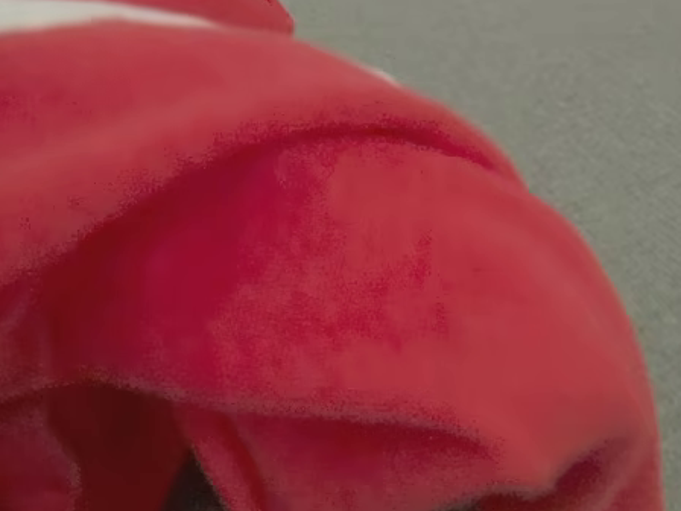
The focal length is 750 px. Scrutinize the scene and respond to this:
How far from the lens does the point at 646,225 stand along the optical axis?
246 millimetres

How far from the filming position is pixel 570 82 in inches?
11.77

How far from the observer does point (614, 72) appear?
12.11 inches

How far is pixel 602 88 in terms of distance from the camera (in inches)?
11.75

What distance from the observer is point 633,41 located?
327 millimetres
